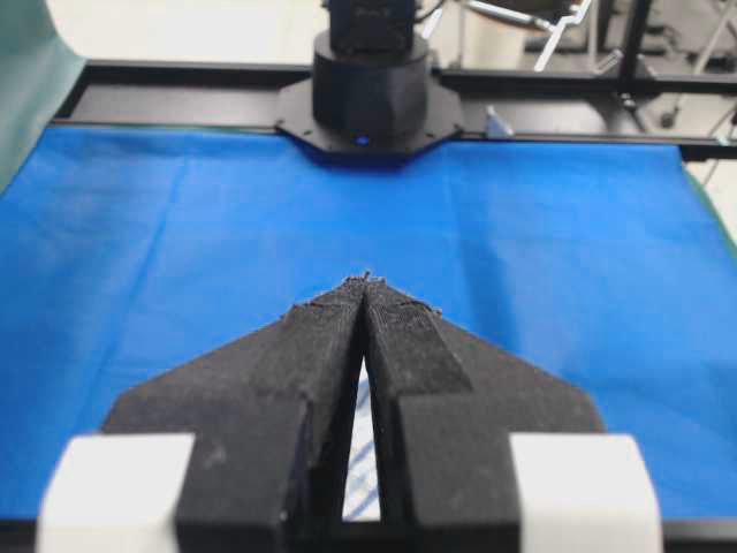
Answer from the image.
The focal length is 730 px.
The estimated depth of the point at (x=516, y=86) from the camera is 99.1 cm.
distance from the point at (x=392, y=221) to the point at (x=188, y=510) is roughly 61.9 cm
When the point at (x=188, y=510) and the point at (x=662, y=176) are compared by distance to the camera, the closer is the point at (x=188, y=510).
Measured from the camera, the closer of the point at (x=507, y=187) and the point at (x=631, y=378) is the point at (x=631, y=378).
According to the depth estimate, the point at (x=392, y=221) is 68.4 cm from the camera.
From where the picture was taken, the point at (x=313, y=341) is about 11.7 cm away.
